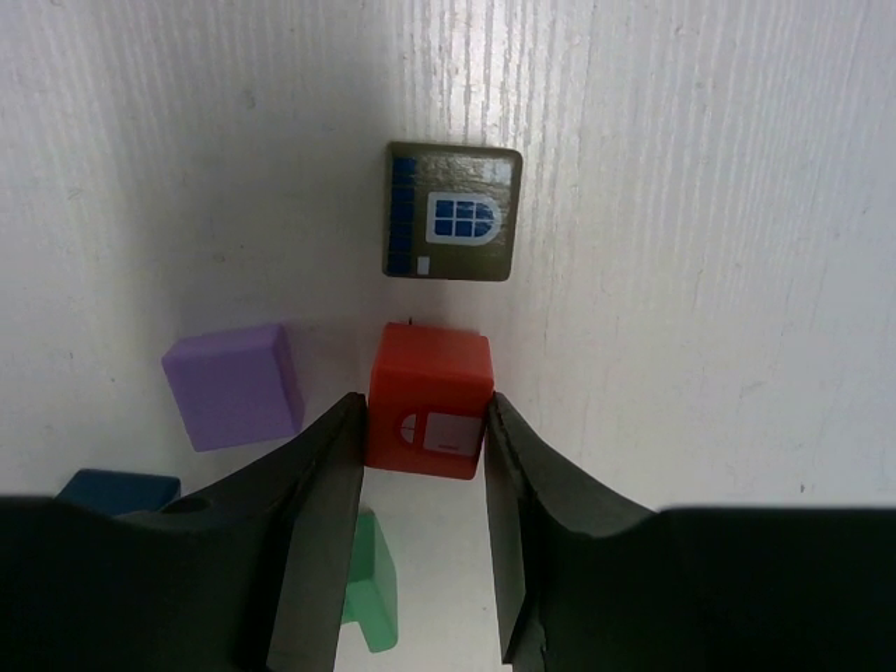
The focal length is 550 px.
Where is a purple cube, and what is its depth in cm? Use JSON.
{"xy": [231, 378], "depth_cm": 14.4}
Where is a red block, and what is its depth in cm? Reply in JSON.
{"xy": [434, 378], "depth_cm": 13.4}
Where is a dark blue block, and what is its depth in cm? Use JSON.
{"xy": [114, 493], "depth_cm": 15.9}
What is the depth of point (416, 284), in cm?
15.4
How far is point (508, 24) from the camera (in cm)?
13.2
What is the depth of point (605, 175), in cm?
14.8
